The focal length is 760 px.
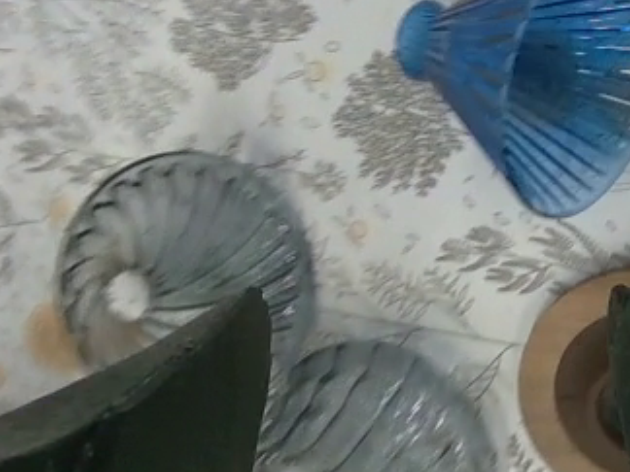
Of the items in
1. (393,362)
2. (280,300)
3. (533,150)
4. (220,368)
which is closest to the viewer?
(220,368)

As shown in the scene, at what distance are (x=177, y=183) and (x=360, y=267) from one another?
0.09 metres

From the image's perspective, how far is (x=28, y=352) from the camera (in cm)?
44.5

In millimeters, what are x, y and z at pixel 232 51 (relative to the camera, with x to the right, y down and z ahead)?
(-37, -85, 357)

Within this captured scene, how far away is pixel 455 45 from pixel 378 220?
100 millimetres

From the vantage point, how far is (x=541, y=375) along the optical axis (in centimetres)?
29.6

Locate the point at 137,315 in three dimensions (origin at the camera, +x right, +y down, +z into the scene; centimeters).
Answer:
(-7.5, 3.4, 34.4)

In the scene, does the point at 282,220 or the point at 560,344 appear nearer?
the point at 560,344

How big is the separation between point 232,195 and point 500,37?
152 mm

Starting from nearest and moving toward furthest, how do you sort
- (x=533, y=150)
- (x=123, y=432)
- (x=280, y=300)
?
(x=123, y=432) → (x=533, y=150) → (x=280, y=300)

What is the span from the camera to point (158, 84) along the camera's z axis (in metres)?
0.38

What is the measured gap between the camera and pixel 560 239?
29.7 cm

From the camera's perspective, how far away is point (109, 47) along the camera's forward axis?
0.39 metres

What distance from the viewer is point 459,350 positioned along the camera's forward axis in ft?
1.06

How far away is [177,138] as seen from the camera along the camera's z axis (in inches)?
14.88

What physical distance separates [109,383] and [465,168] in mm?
232

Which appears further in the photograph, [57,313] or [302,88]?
[57,313]

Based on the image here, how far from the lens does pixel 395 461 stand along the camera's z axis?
13.50 inches

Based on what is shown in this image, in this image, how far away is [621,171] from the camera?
0.28m

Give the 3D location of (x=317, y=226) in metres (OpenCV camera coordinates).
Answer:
(0.002, -0.005, 0.349)

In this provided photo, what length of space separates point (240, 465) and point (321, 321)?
0.22m

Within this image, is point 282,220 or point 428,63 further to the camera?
point 282,220

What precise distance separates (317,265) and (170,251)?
0.06m
